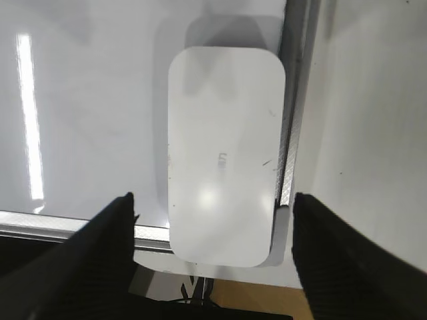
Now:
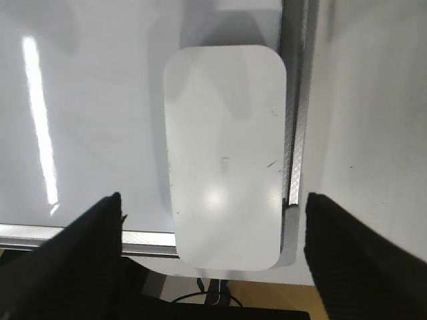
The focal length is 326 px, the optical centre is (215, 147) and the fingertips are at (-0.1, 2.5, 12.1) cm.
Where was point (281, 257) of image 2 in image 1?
[270, 257]
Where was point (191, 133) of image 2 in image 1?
[191, 129]
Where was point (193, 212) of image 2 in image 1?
[189, 209]
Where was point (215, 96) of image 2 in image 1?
[217, 94]
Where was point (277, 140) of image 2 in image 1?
[274, 139]
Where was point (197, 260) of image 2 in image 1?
[189, 253]
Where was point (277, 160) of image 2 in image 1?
[272, 159]
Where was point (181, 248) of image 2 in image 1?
[176, 244]
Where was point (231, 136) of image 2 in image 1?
[230, 134]
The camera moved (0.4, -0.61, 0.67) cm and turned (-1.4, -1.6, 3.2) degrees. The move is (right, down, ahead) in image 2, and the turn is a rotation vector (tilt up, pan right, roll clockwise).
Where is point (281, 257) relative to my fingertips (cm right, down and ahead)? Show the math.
Same point in image 1: (270, 257)
Lens distortion: small
Corrected for the turn = (270, 257) rotated by (1.4, 1.6, -3.2) degrees = (285, 245)
Disparity in y = 245 - 257 = -12 px
Pixels from centre = 245 - 147 = 98 px
Depth = (focal length * move down - pixels from centre * move ahead) / disparity = (326 * (-0.61) - 98 * 0.67) / (-12) = (-198.86 - 65.66) / (-12) = -264.52 / (-12) = 22.0 cm
Right of the camera = (x - centre x) * depth / focal length = (281 - 215) * 22.0 / 326 = 4.5 cm
Down from the camera = (y - centre y) * depth / focal length = (257 - 147) * 22.0 / 326 = 7.4 cm
From the fingertips = (right, down, depth) - fingertips = (4.5, 7.4, 22.0) - (-0.1, 2.5, 12.1) = (4.6, 4.9, 9.9) cm
Between the fingers? no
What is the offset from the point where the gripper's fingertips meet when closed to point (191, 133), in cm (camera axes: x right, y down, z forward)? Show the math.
Same point in image 1: (191, 129)
Lens distortion: small
Corrected for the turn = (191, 129) rotated by (1.4, 1.6, -3.2) degrees = (199, 122)
Disparity in y = 122 - 133 = -11 px
Pixels from centre = 122 - 147 = -25 px
Depth = (focal length * move down - pixels from centre * move ahead) / disparity = (326 * (-0.61) - (-25) * 0.67) / (-11) = (-198.86 - (-16.75)) / (-11) = -182.11 / (-11) = 16.6 cm
Right of the camera = (x - centre x) * depth / focal length = (191 - 215) * 16.6 / 326 = -1.2 cm
Down from the camera = (y - centre y) * depth / focal length = (133 - 147) * 16.6 / 326 = -0.7 cm
From the fingertips = (right, down, depth) - fingertips = (-1.2, -0.7, 16.6) - (-0.1, 2.5, 12.1) = (-1.1, -3.2, 4.5) cm
Between the fingers? no
